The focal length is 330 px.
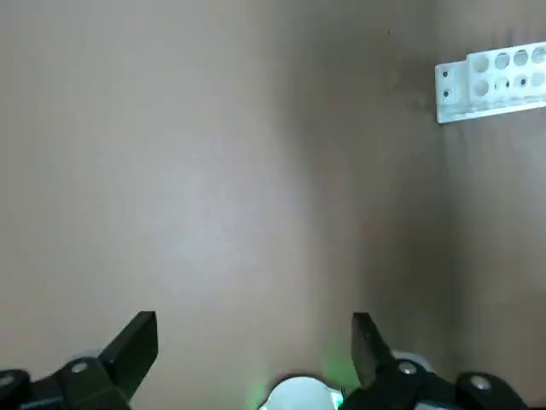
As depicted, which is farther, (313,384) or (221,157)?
(313,384)

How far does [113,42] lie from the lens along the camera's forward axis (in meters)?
0.54

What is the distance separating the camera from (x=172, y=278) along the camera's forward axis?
2.100ft

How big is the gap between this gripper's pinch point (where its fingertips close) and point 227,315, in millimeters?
543

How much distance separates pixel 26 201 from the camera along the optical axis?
0.59m

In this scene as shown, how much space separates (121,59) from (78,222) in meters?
0.30

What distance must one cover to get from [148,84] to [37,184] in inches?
10.57

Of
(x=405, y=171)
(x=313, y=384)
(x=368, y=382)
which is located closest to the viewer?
(x=368, y=382)

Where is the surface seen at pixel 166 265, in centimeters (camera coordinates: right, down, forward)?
(-20.6, 10.6, 63.3)

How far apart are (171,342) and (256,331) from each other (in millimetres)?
174

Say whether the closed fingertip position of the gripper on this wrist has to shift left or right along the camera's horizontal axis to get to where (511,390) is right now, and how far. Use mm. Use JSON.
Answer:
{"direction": "right", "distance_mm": 71}

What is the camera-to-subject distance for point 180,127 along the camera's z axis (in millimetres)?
576

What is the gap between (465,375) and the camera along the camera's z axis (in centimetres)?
9.2

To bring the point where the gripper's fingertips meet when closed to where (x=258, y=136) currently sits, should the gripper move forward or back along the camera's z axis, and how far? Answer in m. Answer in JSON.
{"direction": "forward", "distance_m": 0.432}

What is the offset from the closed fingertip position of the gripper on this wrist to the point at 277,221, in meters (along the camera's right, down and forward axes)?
(0.014, -0.028, 0.472)

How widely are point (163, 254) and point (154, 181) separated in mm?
139

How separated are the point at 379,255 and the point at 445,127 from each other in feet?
0.89

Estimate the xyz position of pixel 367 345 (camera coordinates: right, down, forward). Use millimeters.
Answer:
(31, 46, 112)

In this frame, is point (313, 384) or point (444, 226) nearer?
point (444, 226)

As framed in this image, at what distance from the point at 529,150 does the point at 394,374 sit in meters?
0.72

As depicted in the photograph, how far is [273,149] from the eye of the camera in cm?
59.5

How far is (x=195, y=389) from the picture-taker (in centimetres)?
70.2

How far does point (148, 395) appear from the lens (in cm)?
69.8

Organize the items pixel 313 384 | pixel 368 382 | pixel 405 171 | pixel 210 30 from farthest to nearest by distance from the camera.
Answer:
pixel 313 384
pixel 405 171
pixel 210 30
pixel 368 382

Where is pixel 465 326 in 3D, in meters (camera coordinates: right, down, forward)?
(0.412, 0.253, 0.709)

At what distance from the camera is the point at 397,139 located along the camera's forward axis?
606mm

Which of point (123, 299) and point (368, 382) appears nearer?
point (368, 382)
